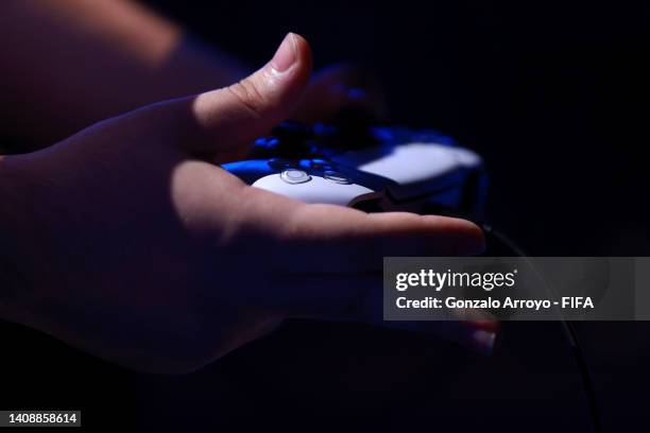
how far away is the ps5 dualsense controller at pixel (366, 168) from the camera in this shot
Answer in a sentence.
The ps5 dualsense controller at pixel (366, 168) is at a depth of 11.7 inches.

